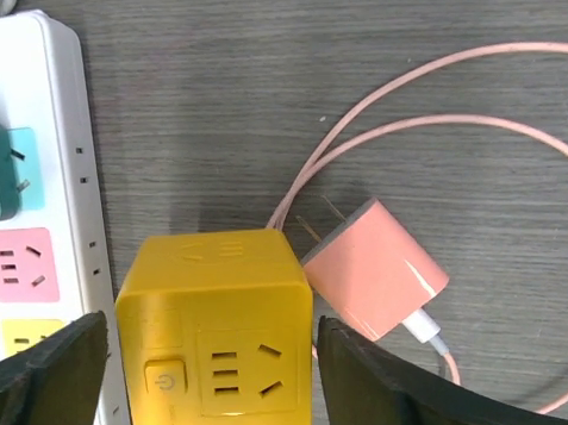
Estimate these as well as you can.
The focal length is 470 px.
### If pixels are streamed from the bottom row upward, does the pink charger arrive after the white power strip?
no

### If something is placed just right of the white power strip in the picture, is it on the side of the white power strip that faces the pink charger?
yes

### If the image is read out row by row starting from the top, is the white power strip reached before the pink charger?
yes

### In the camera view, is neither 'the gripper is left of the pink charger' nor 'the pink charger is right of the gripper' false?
yes

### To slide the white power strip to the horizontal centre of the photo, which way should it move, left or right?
right

